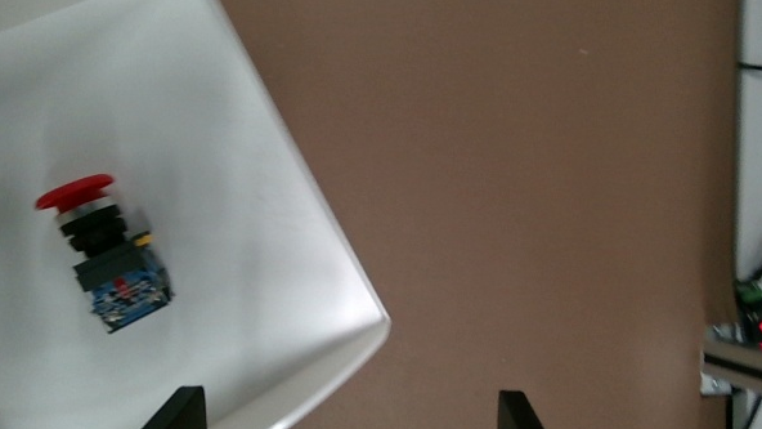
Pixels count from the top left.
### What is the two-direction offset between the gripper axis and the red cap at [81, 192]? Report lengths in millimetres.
Move 170 millimetres to the left and 61 millimetres up.

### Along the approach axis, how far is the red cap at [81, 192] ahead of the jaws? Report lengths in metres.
Something like 0.138 metres.

